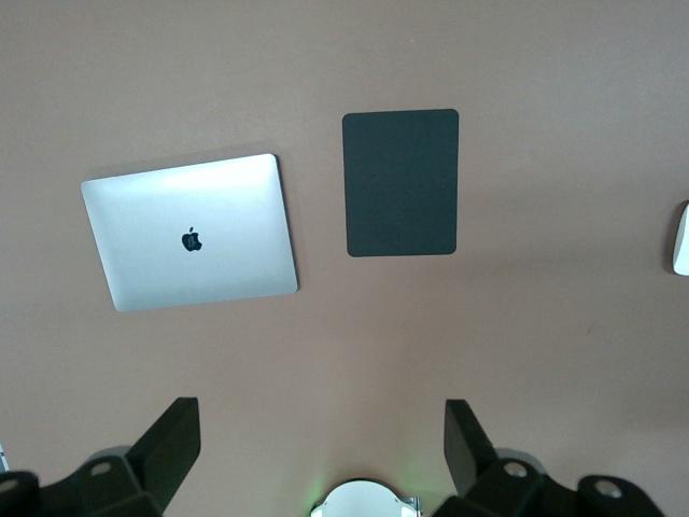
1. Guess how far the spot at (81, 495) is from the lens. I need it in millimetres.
That's 95 mm.
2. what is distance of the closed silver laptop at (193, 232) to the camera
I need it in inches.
25.0 in.
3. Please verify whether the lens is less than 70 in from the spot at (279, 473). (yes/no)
yes
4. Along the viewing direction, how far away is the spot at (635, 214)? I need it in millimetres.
Maybe 605 mm.
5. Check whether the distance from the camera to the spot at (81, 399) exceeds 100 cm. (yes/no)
no
